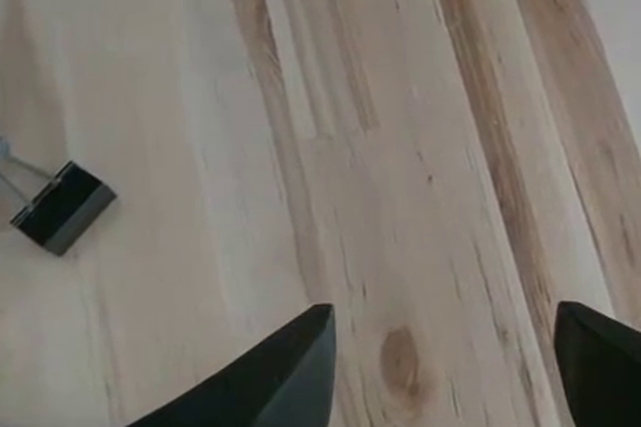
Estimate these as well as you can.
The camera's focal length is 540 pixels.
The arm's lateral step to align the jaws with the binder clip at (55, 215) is 14 cm to the left.
